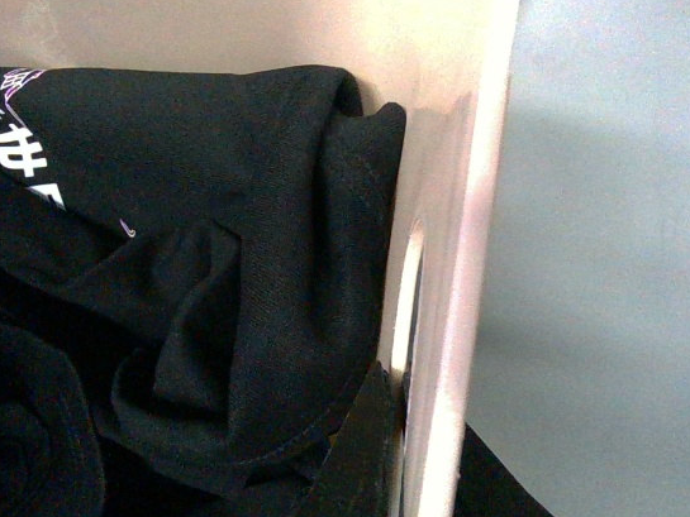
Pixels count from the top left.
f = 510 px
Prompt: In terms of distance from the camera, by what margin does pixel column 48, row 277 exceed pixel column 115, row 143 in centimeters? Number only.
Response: 2.7

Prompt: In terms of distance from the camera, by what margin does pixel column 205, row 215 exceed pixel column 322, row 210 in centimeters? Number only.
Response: 5.6

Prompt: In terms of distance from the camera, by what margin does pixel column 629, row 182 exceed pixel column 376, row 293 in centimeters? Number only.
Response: 19.0

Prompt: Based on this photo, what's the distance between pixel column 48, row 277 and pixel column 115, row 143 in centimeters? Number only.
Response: 7.0

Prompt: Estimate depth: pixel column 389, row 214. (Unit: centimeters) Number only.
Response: 13.4

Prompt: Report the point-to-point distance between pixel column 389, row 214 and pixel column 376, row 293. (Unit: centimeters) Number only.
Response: 2.2

